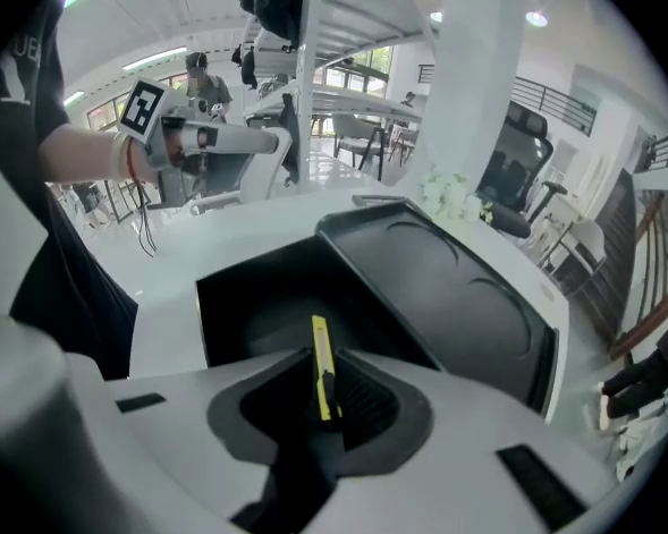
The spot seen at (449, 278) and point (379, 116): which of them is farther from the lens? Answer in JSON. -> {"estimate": "point (379, 116)"}
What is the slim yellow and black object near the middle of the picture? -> A utility knife
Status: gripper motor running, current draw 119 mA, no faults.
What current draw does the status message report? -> 119 mA
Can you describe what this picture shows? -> A wide-angle view from a gripper over a white table with black trays and a yellow tool, in a bright room with people, chairs and metal racks behind.
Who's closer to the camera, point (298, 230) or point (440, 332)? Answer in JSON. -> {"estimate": "point (440, 332)"}
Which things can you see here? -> A yellow utility knife, black trays, a white table, chairs, metal racks, a white pillar, a black-and-white square marker and some people.
